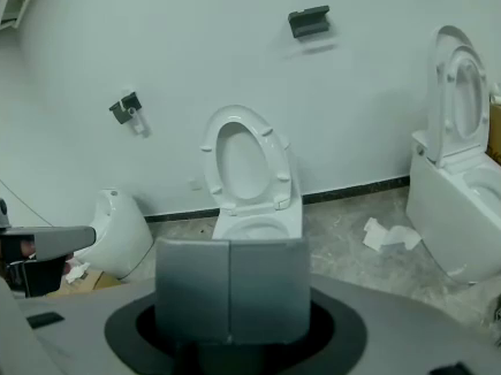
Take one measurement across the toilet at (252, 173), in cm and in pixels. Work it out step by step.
True size ≈ 36.8 cm
Opposite edges: (206, 180), (294, 167)
Apparent size = √((294 − 206)² + (180 − 167)²) = 89 px
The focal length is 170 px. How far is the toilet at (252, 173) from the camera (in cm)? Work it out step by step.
Distance = focal length × true size / apparent size = 170 × 36.8 / 89 = 70.3 cm
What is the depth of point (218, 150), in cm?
69.1
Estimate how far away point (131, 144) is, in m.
1.148
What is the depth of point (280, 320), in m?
0.062
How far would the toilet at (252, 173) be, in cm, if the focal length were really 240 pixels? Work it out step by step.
Distance = focal length × true size / apparent size = 240 × 36.8 / 89 = 99.2 cm
